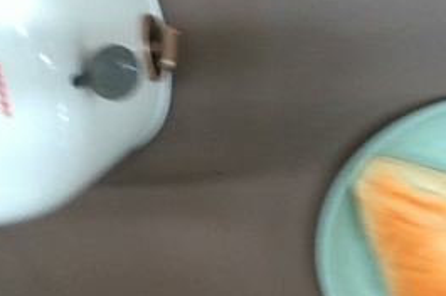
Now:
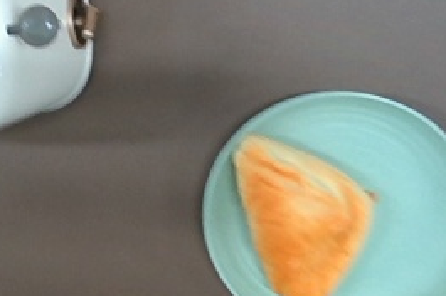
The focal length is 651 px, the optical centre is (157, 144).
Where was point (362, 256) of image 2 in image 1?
out of view
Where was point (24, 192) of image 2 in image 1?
[98, 247]
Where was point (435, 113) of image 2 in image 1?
out of view
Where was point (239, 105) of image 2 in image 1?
[357, 122]
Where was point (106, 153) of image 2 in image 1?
[193, 194]
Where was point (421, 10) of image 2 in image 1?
out of view
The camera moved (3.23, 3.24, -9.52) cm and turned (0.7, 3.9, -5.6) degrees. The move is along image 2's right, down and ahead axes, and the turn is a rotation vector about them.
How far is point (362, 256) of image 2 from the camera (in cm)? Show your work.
Match in image 1: out of view, so can't triangulate
Depth: about 50.2 cm
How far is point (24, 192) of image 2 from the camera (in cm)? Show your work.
Match in image 1: (98, 247)
Lens distortion: small
Corrected for the turn = (98, 247) rotated by (-0.7, -3.9, 5.6) degrees = (43, 248)
Disparity in y = 248 - 192 = 56 px
Pixels from centre = 248 - 144 = 104 px
Depth = (focal length * move down - pixels from centre * move ahead) / disparity = (651 * 3.24 - 104 * (-9.52)) / 56 = (2109.24 - (-990.08)) / 56 = 3099.32 / 56 = 55.3 cm
